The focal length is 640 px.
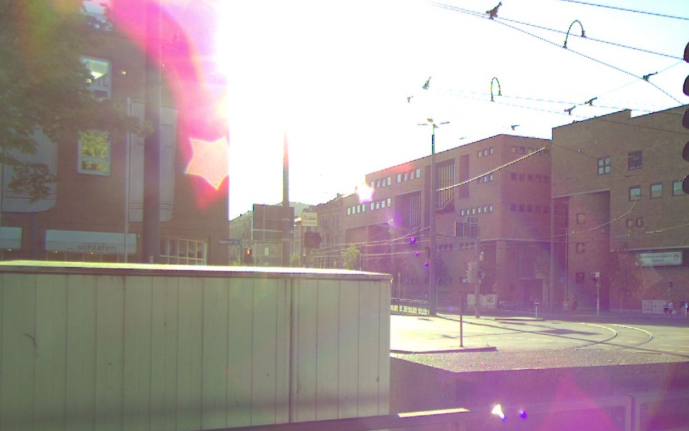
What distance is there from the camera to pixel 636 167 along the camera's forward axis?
65212 millimetres

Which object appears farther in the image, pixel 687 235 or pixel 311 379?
pixel 687 235

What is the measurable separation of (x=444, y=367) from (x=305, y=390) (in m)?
3.89

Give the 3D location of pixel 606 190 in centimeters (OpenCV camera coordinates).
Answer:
(2992, -289, 7065)

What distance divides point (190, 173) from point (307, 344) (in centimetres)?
1207

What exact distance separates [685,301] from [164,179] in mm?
46968

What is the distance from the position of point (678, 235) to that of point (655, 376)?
56.6 m

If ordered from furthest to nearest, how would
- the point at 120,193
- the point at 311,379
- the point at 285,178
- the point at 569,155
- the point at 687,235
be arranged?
1. the point at 569,155
2. the point at 687,235
3. the point at 285,178
4. the point at 120,193
5. the point at 311,379

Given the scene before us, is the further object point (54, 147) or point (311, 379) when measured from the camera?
point (54, 147)

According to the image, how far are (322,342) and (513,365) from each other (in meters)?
8.12

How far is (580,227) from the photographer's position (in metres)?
71.0

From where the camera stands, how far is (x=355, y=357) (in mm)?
14532

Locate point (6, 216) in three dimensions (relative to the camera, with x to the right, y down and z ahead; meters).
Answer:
(-12.37, 0.15, 26.04)

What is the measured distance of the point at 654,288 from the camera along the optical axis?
6187cm

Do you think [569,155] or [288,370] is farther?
[569,155]

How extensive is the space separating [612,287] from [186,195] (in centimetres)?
4498

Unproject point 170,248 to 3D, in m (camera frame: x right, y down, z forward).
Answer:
(-7.37, 1.42, 29.02)

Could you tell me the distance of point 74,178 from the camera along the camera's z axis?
27.1 meters

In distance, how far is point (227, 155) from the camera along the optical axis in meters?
29.0

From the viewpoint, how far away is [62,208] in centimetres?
2679

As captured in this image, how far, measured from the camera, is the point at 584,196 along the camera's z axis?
71.1 meters

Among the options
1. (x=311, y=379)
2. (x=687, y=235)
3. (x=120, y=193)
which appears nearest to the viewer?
(x=311, y=379)

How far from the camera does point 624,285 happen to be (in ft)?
194
